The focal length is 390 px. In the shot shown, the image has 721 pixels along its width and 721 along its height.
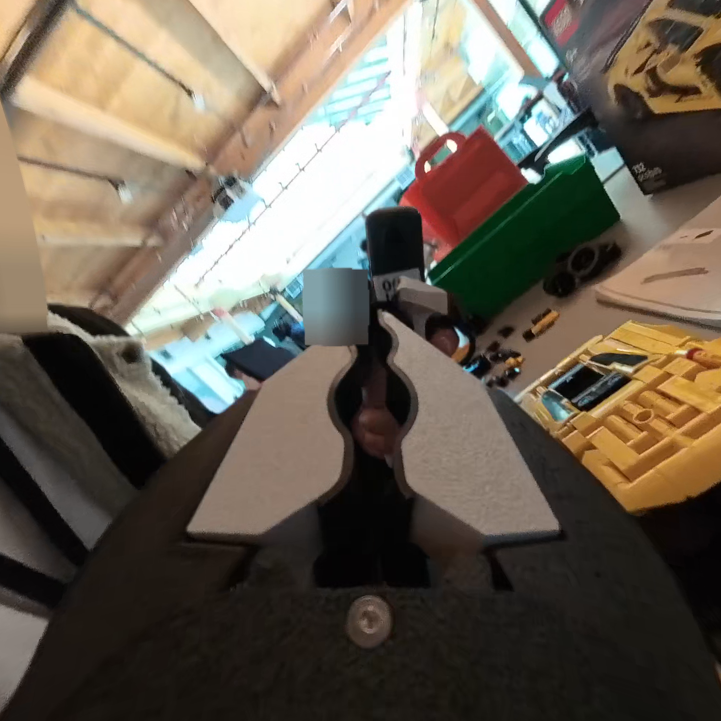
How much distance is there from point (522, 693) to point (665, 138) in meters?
0.57

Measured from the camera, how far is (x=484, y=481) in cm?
7.2

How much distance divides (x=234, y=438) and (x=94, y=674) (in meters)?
0.04

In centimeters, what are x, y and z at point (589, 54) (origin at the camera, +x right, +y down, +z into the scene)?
(26.5, -35.1, 42.7)

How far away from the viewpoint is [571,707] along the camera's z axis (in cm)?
4.2

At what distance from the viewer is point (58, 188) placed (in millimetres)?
3646

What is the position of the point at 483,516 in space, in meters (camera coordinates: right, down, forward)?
(0.022, 0.027, 0.066)

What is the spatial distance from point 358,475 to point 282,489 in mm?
225

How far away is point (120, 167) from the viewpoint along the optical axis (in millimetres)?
3988

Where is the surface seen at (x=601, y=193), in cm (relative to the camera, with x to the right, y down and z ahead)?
(32.1, -22.0, 49.2)

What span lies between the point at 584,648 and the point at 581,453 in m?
0.12

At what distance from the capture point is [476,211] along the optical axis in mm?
1058

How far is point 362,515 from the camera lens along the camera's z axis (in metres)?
0.32

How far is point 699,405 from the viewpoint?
12.4 cm

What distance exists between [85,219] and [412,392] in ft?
17.28

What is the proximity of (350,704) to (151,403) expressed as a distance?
301mm

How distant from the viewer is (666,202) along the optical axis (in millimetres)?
438

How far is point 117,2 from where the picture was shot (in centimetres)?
274.6
